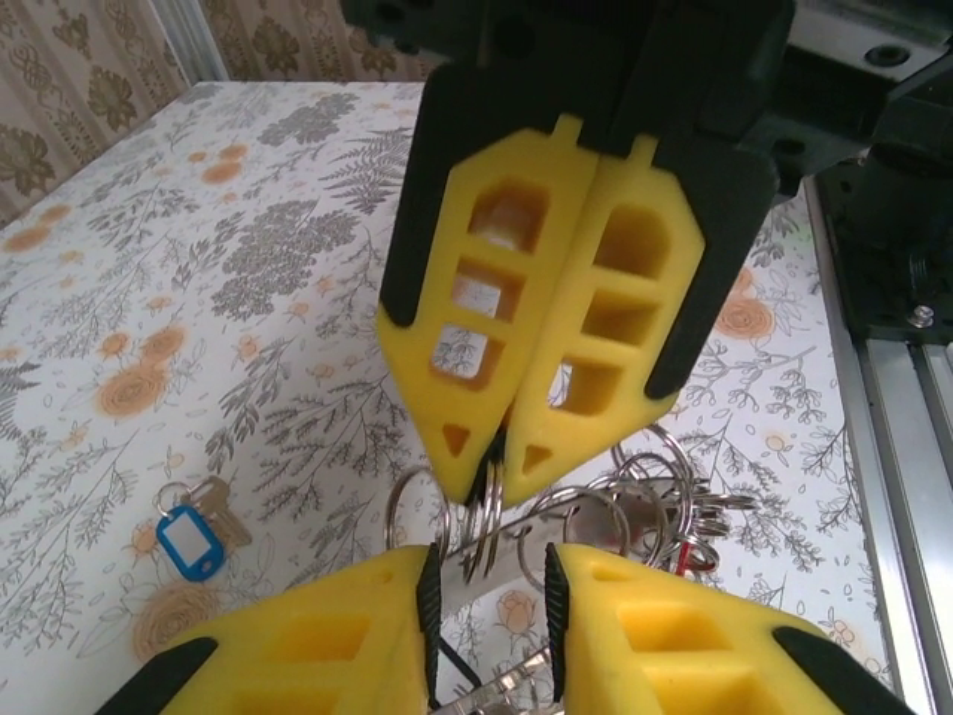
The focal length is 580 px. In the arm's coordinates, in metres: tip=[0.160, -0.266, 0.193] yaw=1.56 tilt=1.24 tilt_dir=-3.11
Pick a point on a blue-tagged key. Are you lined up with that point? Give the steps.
Blue-tagged key: at (189, 541)
Spot straight below the gripper: below the picture
Gap right in the picture ≈ -0.176 m
Gap up in the picture ≈ 0.101 m
Picture right, in the arm's axes = (cos(yaw), sin(yaw)) = (cos(1.56), sin(1.56)) = (0.011, 1.000)
Picture up, in the arm's axes = (-sin(yaw), cos(yaw)) = (-1.000, 0.011)
Move = gap right · picture right + gap up · picture up = -0.176 · (0.011, 1.000) + 0.101 · (-1.000, 0.011) = (-0.103, -0.175) m
Goal = tip + move = (0.160, -0.266) + (-0.103, -0.175) = (0.057, -0.441) m
Length of the move = √((-0.103)² + (-0.175)²) = 0.203 m
Lined up (within 0.02 m)? 0.203 ≥ 0.02, so no
